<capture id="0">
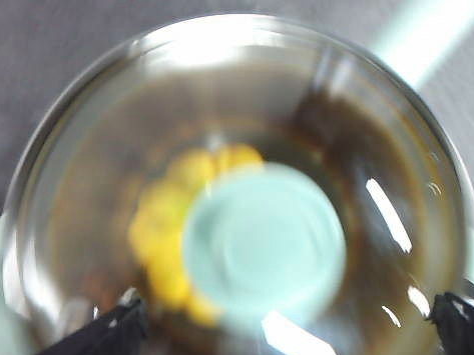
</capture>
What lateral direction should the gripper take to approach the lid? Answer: left
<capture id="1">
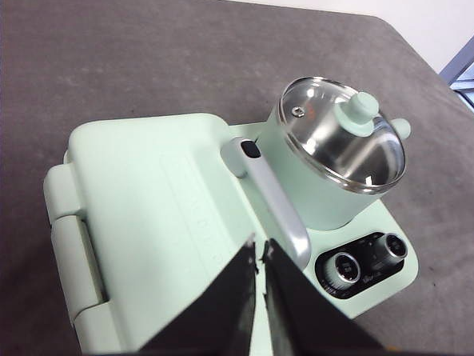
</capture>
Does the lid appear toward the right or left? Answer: right
